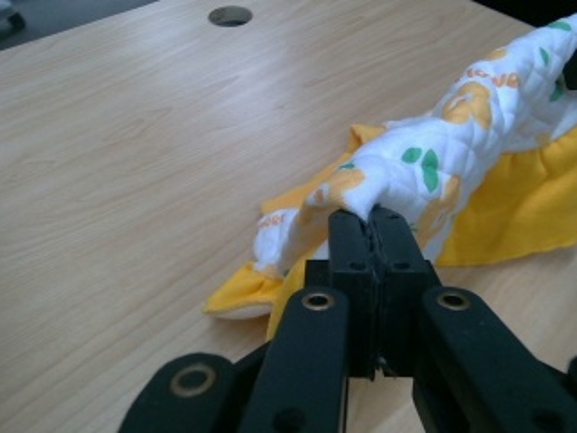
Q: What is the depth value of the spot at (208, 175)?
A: 297 mm
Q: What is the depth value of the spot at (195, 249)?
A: 258 mm
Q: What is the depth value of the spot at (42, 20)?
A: 1555 mm
